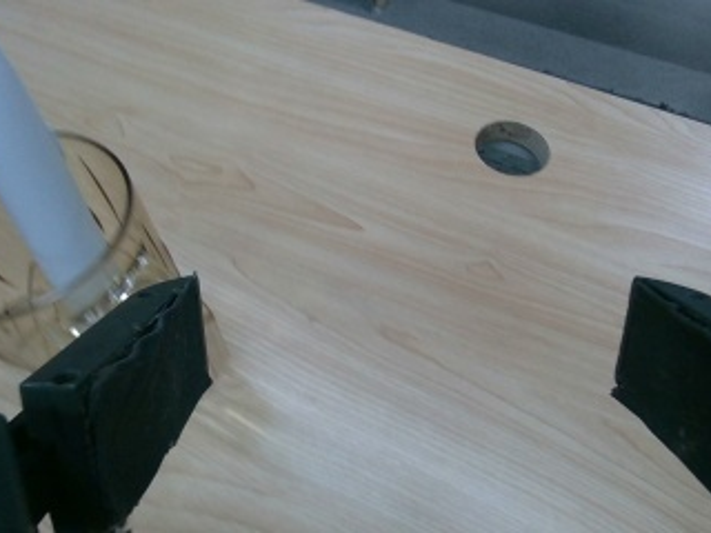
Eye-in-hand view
Q: depth from camera for pixel [487, 192]
A: 0.296 m.
Q: camera to pixel [645, 269] distance pls
A: 0.269 m.
Q: Need the closer of pixel [558, 316] and pixel [696, 447] to the camera.
A: Pixel [696, 447].
Q: Camera-to-pixel [281, 52] range?
A: 0.360 m.
